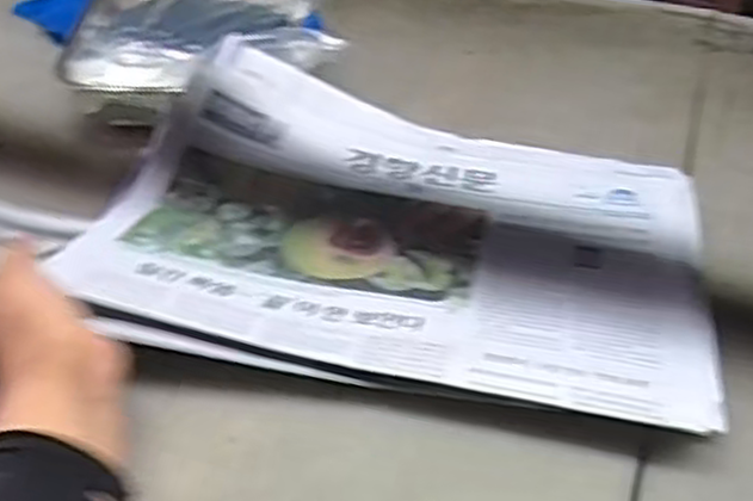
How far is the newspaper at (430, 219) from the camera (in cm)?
60.3
